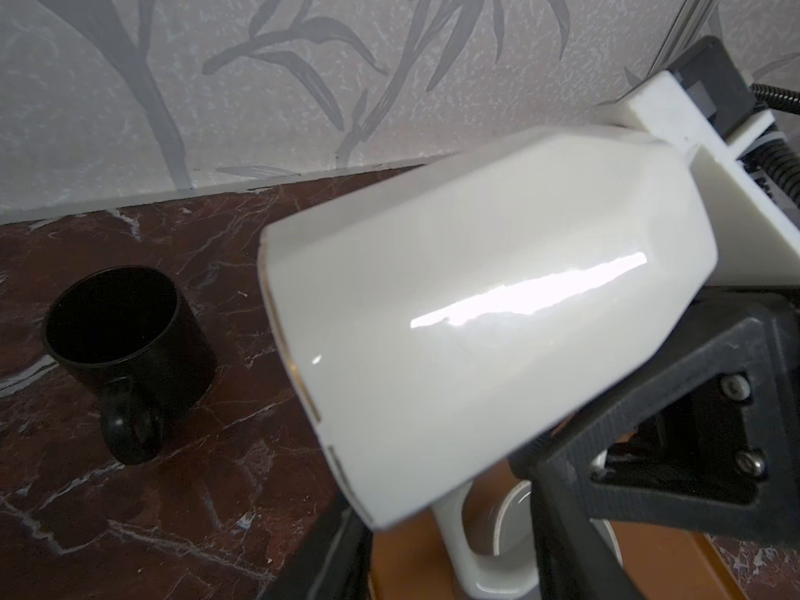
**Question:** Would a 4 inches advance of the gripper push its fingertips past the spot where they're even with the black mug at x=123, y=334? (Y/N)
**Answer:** N

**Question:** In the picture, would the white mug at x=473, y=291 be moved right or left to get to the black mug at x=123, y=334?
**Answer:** left

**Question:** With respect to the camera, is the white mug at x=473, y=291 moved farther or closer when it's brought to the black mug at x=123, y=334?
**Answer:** farther

